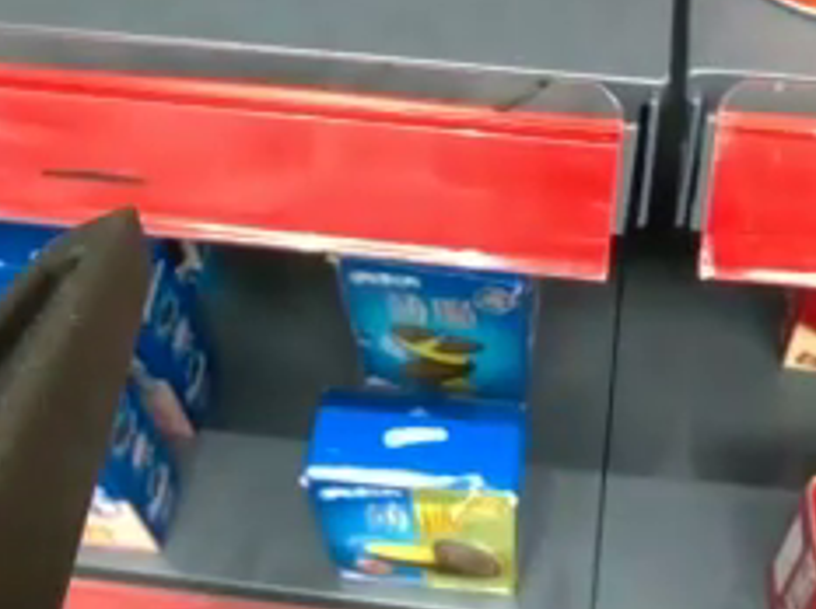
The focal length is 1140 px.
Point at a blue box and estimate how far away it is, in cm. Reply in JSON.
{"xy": [415, 477], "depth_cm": 49.2}
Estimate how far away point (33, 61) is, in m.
0.267
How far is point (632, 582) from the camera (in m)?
0.587
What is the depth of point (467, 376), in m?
0.612
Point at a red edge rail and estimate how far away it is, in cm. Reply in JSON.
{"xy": [250, 162], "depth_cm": 26.8}
